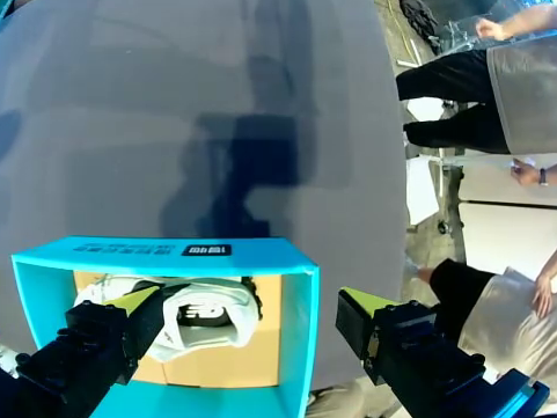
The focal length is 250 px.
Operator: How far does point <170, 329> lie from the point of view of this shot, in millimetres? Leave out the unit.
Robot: 230
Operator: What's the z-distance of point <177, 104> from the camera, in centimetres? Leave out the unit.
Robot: 32.1
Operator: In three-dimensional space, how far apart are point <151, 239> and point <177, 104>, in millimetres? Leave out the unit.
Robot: 206
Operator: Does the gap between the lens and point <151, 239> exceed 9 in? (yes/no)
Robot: yes
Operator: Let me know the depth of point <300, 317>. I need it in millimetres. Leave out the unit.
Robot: 269
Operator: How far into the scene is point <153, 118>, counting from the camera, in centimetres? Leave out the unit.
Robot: 31.5
